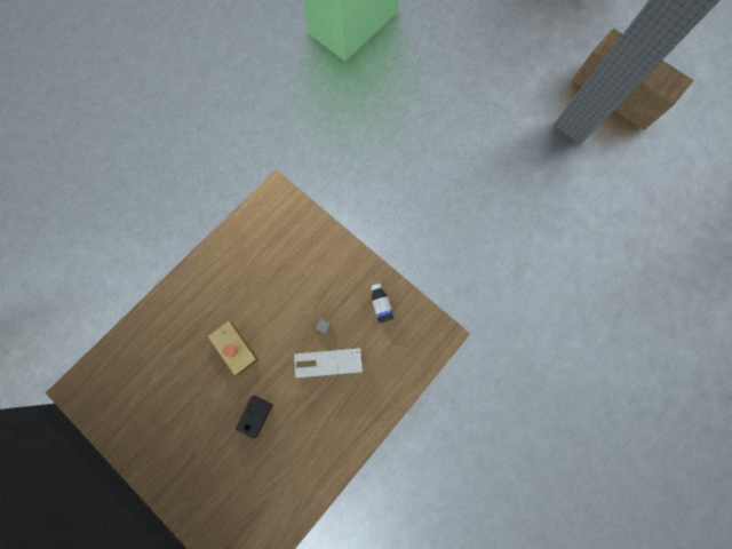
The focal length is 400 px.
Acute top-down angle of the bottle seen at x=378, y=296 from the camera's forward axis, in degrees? 17°.
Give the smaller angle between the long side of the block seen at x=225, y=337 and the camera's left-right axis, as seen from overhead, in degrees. 52°.
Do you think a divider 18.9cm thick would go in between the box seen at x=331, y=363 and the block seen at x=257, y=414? No.
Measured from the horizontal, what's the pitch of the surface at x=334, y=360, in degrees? 0°.
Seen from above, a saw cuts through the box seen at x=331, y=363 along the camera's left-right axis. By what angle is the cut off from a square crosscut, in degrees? 84°.
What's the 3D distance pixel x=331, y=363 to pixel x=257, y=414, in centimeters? 24.5cm.
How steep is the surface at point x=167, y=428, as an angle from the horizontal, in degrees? 0°.
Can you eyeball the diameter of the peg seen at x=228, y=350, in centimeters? 3.6cm.
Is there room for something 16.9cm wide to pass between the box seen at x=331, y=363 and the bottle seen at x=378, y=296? No.
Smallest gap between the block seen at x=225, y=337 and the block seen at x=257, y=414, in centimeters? 7.6cm.
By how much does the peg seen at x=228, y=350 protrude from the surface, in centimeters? 2.6cm.
